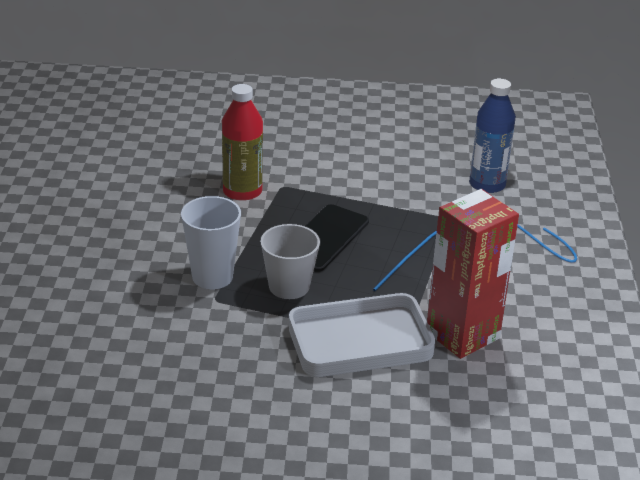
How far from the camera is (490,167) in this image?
1892 millimetres

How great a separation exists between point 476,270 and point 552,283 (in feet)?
0.84

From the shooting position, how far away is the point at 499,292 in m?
1.58

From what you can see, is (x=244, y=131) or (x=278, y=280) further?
(x=244, y=131)

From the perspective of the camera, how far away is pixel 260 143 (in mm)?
1841

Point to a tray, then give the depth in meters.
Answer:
[360,334], 1.629 meters

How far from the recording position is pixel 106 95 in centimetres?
212.7

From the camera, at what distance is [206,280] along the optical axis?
5.545ft

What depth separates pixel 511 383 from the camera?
5.136 feet

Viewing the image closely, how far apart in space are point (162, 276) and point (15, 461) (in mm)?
381

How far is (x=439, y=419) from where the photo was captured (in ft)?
4.95

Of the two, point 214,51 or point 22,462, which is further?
point 214,51

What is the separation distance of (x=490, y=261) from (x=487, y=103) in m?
0.40

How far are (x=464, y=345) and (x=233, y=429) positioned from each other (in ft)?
1.06

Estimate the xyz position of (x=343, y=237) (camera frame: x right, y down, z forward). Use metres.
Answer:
(0.034, -0.004, 1.796)

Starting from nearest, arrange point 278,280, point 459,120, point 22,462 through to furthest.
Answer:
1. point 22,462
2. point 278,280
3. point 459,120

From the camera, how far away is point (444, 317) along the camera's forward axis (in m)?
1.59

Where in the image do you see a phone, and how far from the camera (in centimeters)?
(335, 232), 180.5 centimeters

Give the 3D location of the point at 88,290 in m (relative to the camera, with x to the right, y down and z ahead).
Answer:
(-0.318, 0.069, 1.690)
